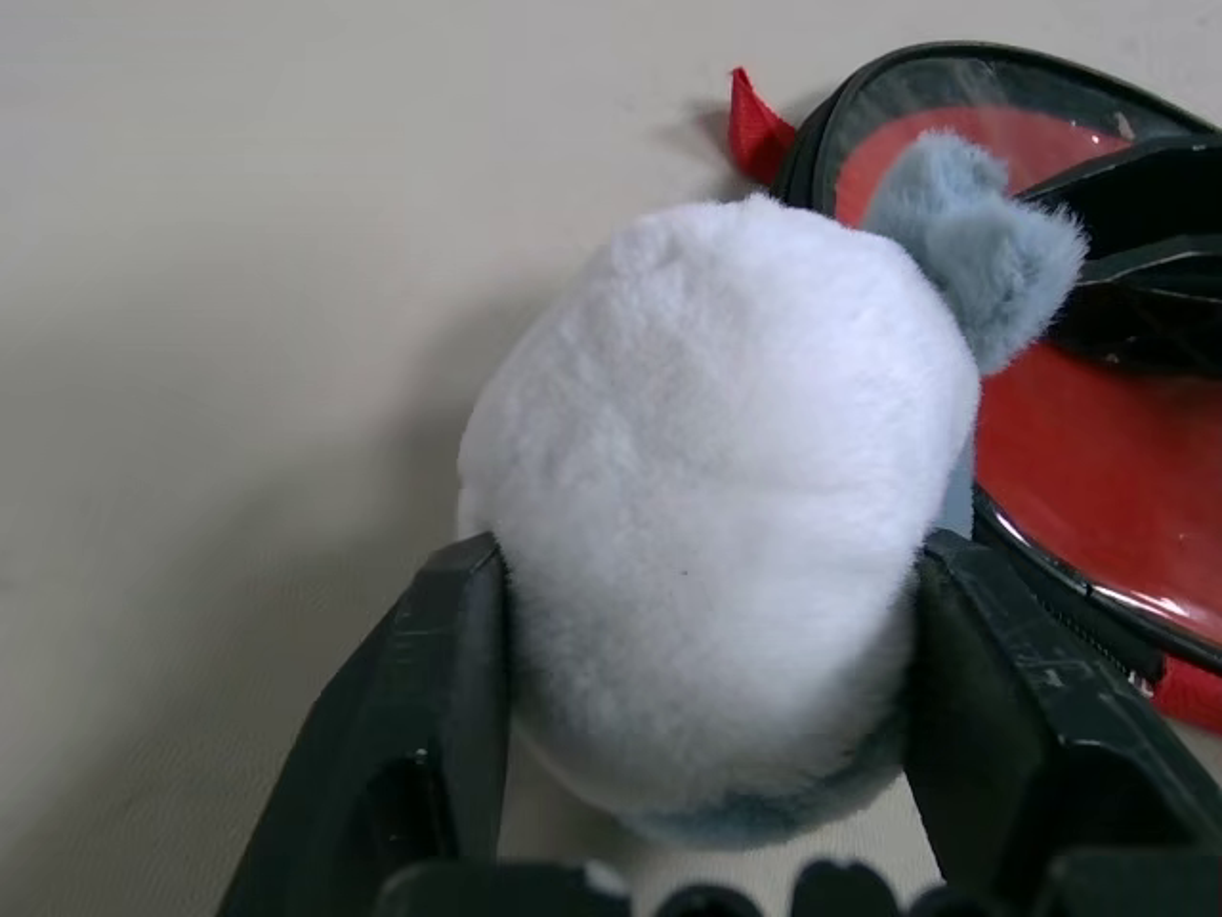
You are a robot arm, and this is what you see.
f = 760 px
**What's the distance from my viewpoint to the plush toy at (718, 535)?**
Close to 3.0 inches.

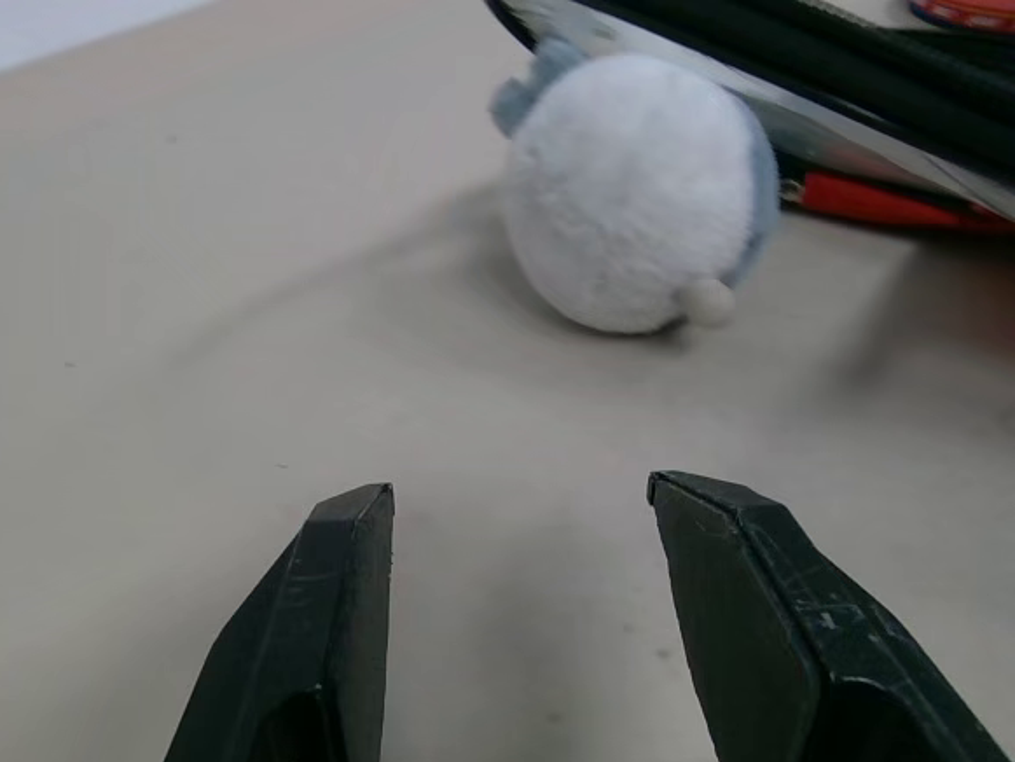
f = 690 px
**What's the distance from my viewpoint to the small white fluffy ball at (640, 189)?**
Close to 6.7 inches.

